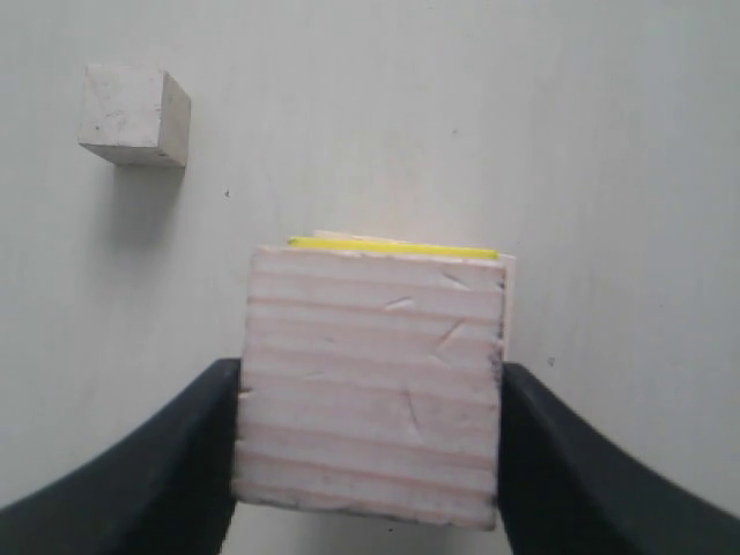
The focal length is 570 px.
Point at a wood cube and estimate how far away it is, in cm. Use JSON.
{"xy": [371, 398], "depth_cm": 11.0}
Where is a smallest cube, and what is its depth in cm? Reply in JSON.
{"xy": [134, 124], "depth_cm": 27.0}
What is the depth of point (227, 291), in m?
0.302
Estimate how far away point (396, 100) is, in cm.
31.0
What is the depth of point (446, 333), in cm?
11.1
